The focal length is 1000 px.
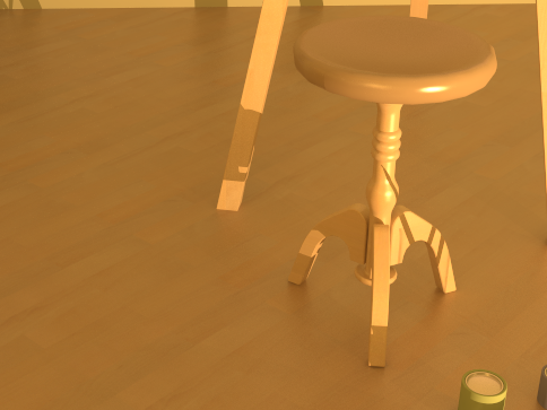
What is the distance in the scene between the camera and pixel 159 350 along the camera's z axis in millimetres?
1861

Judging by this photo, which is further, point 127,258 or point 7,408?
point 127,258

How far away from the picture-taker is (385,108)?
1782 millimetres

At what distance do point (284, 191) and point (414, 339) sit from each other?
636mm

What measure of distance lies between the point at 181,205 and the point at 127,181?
0.61ft

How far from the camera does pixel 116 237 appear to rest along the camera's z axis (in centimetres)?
222

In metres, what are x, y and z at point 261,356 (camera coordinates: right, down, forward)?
(-0.02, 0.28, 1.86)

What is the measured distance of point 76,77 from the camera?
308 centimetres

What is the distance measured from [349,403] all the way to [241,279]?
0.43 m

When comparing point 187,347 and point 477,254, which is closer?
point 187,347

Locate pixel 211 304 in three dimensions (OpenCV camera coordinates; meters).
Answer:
(-0.12, 0.20, 2.00)

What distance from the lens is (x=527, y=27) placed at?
359cm

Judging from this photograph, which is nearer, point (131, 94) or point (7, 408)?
point (7, 408)

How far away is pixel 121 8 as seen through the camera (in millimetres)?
3716

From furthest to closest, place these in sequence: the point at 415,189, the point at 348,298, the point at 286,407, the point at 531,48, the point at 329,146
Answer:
1. the point at 531,48
2. the point at 329,146
3. the point at 415,189
4. the point at 348,298
5. the point at 286,407

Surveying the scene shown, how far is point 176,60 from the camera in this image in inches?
127

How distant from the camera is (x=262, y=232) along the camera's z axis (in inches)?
89.0

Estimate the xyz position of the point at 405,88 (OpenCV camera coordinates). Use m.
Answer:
(0.21, -0.19, 1.60)

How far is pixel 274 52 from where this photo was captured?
2.21m

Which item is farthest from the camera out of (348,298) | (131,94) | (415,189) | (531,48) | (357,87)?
(531,48)

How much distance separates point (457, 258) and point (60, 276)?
0.84 meters

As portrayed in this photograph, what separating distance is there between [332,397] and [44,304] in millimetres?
612

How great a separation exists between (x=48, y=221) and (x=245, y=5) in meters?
1.74
